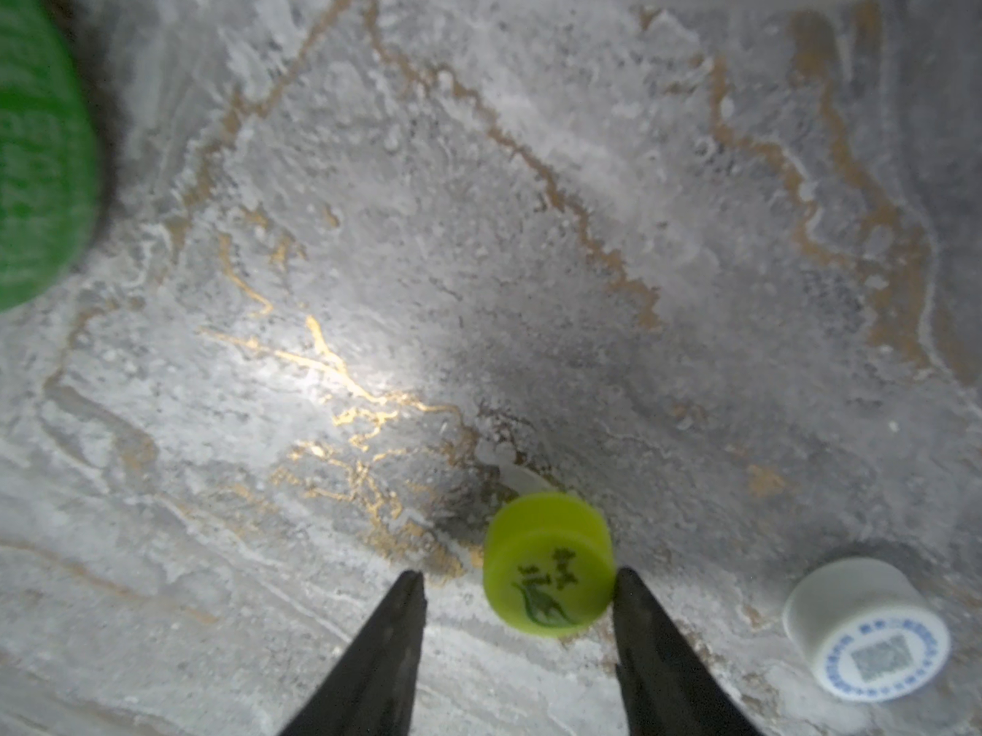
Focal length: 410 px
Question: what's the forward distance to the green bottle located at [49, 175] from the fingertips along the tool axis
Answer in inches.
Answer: 0.2 in

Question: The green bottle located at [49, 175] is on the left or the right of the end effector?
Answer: left

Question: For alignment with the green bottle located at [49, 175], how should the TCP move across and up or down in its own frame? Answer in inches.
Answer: left: 2.9 in, then up: 3.3 in

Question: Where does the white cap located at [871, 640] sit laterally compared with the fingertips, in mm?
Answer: right: 77 mm

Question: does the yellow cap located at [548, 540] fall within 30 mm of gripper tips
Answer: yep

